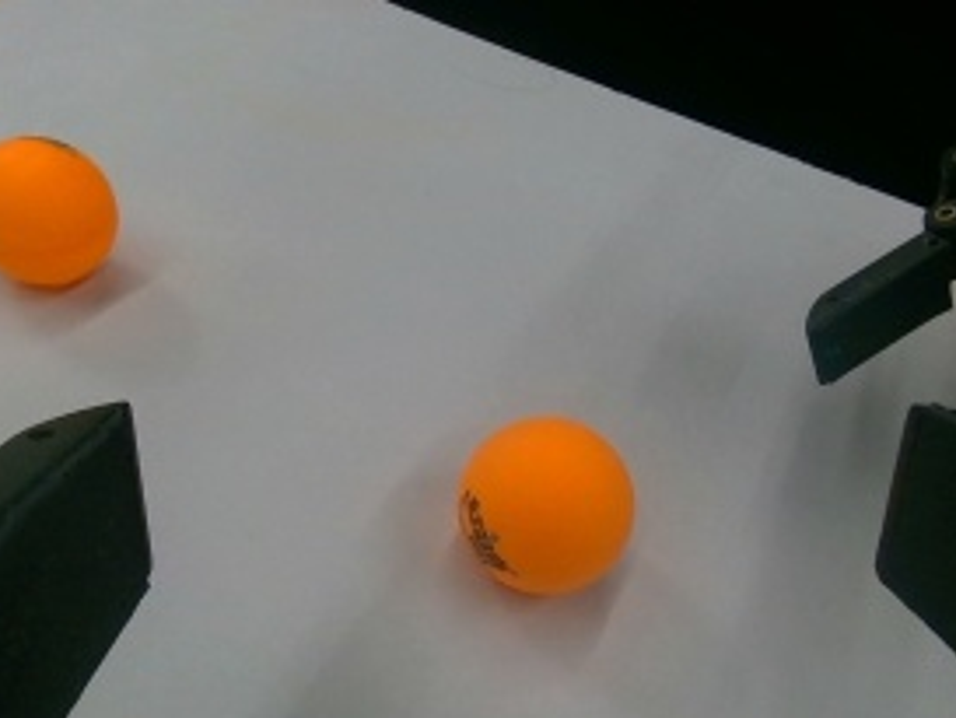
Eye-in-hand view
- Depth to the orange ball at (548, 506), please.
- 15.8 cm
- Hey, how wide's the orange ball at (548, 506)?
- 3.7 cm
